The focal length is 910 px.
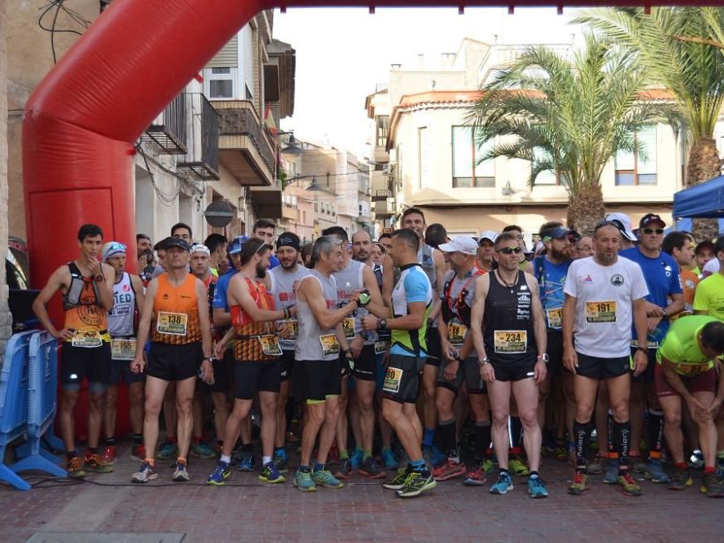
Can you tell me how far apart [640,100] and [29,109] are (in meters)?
22.6

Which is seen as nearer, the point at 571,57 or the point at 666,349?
the point at 666,349

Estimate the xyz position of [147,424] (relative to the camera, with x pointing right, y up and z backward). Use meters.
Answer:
(-1.77, -1.26, -7.52)

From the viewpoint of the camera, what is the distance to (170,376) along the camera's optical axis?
304 inches

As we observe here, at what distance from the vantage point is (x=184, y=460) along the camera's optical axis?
7.66 m

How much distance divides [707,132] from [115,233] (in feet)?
43.4

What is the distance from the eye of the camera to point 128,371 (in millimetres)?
8484

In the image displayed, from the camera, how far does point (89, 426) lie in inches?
317

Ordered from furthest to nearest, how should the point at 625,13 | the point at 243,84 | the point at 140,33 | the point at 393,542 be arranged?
the point at 243,84 > the point at 625,13 > the point at 140,33 > the point at 393,542

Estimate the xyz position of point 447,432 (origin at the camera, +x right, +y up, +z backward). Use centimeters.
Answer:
(75, -141, -804)

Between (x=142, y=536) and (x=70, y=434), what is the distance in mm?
2217

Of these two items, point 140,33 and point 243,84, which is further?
point 243,84

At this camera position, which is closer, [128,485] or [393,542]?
[393,542]

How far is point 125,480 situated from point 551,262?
14.1ft

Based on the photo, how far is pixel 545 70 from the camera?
74.7 ft

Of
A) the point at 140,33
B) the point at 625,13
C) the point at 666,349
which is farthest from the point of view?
the point at 625,13

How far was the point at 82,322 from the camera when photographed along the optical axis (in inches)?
312

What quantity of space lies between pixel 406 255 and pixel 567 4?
2.92m

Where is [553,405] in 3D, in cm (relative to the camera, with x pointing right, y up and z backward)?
(188, -132, -900)

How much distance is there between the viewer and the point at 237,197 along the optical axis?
2763 centimetres

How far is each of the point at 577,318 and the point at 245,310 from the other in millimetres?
2740

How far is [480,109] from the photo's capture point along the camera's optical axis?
2253cm

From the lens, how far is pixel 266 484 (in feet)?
24.9
